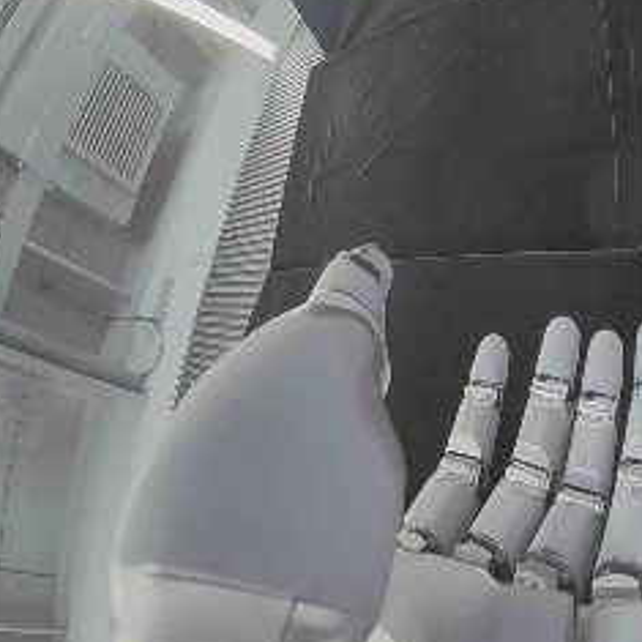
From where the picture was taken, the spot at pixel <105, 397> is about 1.87m away.
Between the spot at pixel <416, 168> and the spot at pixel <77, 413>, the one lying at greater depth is the spot at pixel <77, 413>.
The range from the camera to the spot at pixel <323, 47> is 1.42m.
